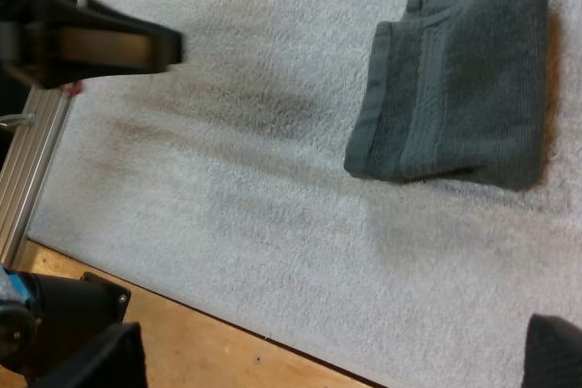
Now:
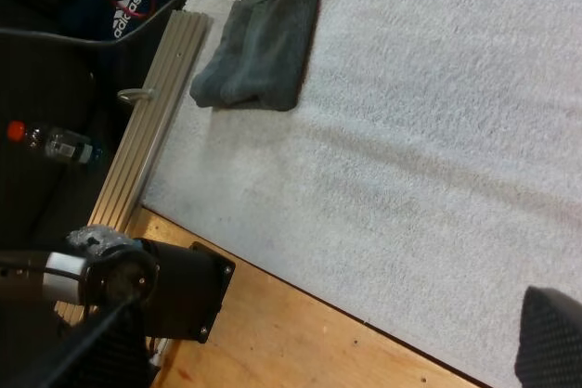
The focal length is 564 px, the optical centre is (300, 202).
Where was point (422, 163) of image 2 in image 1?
[312, 174]
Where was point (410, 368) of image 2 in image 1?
[313, 379]
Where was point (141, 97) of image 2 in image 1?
[21, 122]
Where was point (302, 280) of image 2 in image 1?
[201, 302]
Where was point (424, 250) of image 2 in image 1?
[319, 259]
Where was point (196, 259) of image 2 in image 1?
[87, 292]
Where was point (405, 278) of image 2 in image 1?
[302, 289]
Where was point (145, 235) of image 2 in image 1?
[32, 269]
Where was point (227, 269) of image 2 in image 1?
[122, 298]
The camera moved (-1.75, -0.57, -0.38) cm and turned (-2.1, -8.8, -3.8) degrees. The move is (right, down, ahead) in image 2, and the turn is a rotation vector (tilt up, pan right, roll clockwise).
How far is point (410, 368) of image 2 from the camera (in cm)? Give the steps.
Same point in image 1: (313, 379)
Lens distortion: small
Without the rotation = (313, 379) rotated by (2.1, 8.8, 3.8) degrees = (389, 362)
Disparity in x = 389 - 410 = -21 px
Pixels from centre = 389 - 300 = 89 px
Depth = (focal length × move right - pixels from centre × move ahead) / disparity = (564 × (-1.75) - 89 × (-0.38)) / (-21) = (-987 - (-33.82)) / (-21) = -953.18 / (-21) = 45.4 cm
